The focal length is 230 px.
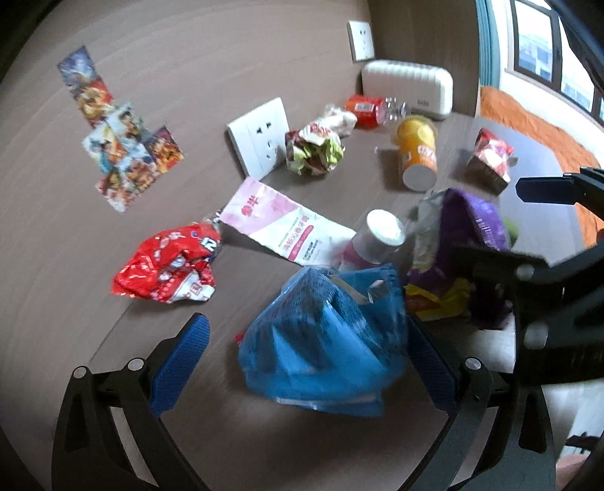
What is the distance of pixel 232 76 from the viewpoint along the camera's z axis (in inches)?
7.30

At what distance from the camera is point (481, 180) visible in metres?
0.211

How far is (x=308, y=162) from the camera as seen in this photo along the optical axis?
24.6 cm

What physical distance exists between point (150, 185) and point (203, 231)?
76 millimetres

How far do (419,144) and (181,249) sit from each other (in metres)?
0.244

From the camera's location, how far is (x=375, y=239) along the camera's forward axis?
143 mm

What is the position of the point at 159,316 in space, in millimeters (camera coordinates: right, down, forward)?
(-138, 61, 187)

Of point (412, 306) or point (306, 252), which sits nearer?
point (412, 306)

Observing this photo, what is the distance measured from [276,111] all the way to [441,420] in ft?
1.117

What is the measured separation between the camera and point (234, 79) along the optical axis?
0.190 m

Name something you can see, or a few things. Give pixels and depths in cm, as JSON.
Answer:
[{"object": "blue bag", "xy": [325, 332], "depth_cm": 7.4}]

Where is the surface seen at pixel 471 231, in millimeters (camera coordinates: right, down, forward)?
(95, -12, 106)

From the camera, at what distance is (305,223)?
0.206 m

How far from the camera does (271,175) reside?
0.927 ft

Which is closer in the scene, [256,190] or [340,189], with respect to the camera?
[256,190]

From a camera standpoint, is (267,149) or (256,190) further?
(267,149)

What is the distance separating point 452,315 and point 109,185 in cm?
28.4

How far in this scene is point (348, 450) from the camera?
0.336 feet
